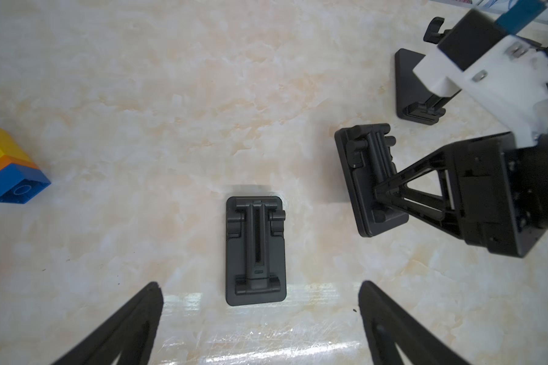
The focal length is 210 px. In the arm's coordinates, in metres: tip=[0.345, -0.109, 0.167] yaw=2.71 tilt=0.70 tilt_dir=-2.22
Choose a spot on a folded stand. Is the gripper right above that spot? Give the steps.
Folded stand: at (255, 251)
Going straight down, the gripper lands at: (239, 253)
Error right in the picture ≈ 0.016 m
Error up in the picture ≈ 0.003 m
Picture right, in the arm's axes = (cos(yaw), sin(yaw)) = (cos(2.71), sin(2.71)) = (-0.908, 0.418)
Picture up, in the arm's axes = (-sin(yaw), cos(yaw)) = (-0.418, -0.908)
Move = error right · picture right + error up · picture up = 0.016 · (-0.908, 0.418) + 0.003 · (-0.418, -0.908) = (-0.016, 0.004) m
Goal = tip + move = (0.345, -0.109) + (-0.016, 0.004) = (0.329, -0.105) m
Length of the move = √((-0.016)² + 0.004²) = 0.016 m
Lined up (within 0.02 m)? 0.016 < 0.02, so yes
